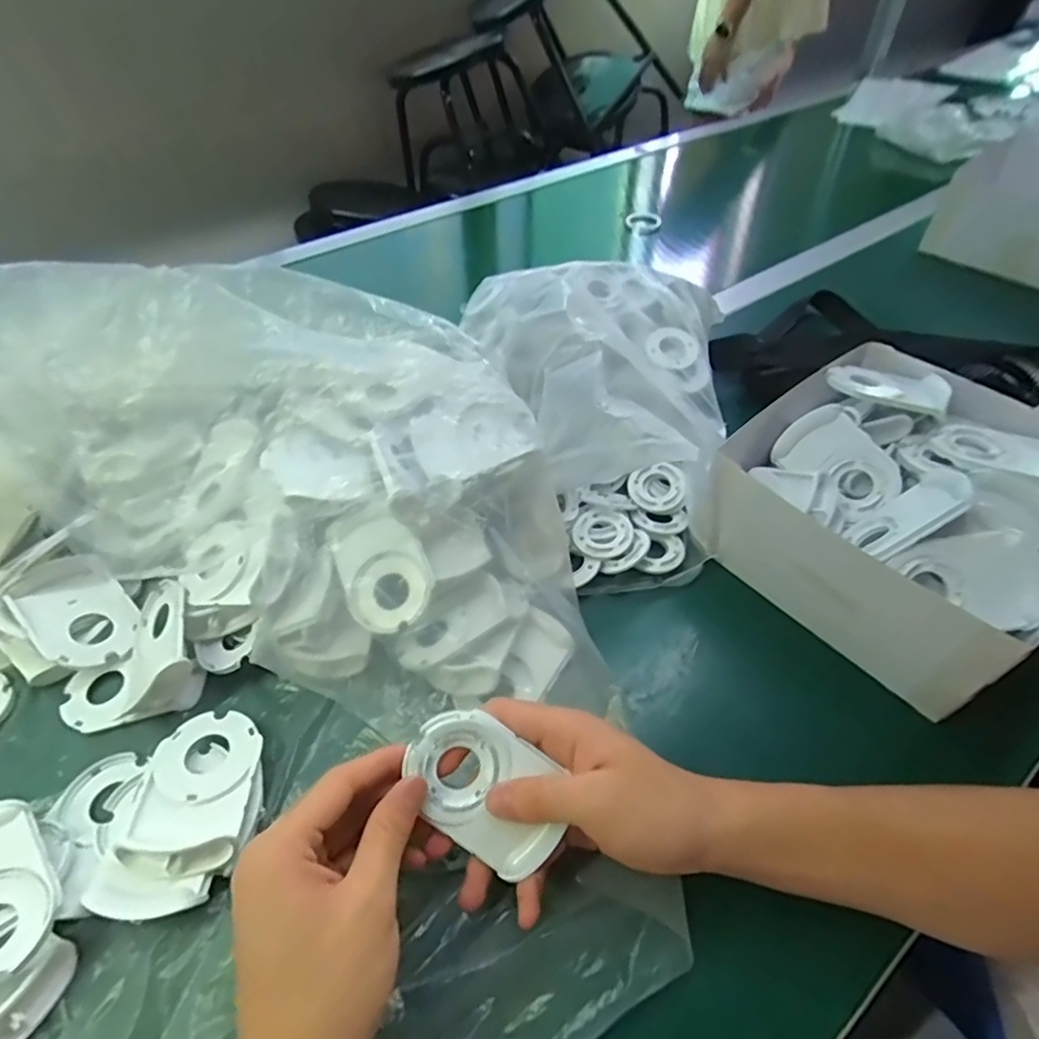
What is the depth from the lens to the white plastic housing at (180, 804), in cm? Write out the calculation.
Opposite edges: (199, 714), (199, 874)
Actual span parallel to the image plane ≈ 8.7 cm
Span in the image = 874 - 714 = 160 px
Focal length ≈ 590 px
Depth = focal length * actual span / span in the image = 590 * 8.7 / 160 = 32.1 cm
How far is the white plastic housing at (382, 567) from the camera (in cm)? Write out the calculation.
Opposite edges: (355, 519), (390, 634)
Actual span parallel to the image plane ≈ 7.8 cm
Span in the image = sqrt((390 - 355)^2 + (634 - 519)^2) = 120 px
Depth = focal length * actual span / span in the image = 590 * 7.8 / 120 = 38.4 cm
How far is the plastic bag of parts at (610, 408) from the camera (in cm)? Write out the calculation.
Opposite edges: (593, 262), (593, 593)
Actual span parallel to the image plane ≈ 26.9 cm
Span in the image = 593 - 262 = 331 px
Depth = focal length * actual span / span in the image = 590 * 26.9 / 331 = 47.9 cm
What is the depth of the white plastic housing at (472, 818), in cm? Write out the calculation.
Opposite edges: (418, 732), (560, 843)
Actual span parallel to the image plane ≈ 8.8 cm
Span in the image = sqrt((560 - 418)^2 + (843 - 732)^2) = 180 px
Depth = focal length * actual span / span in the image = 590 * 8.8 / 180 = 28.8 cm
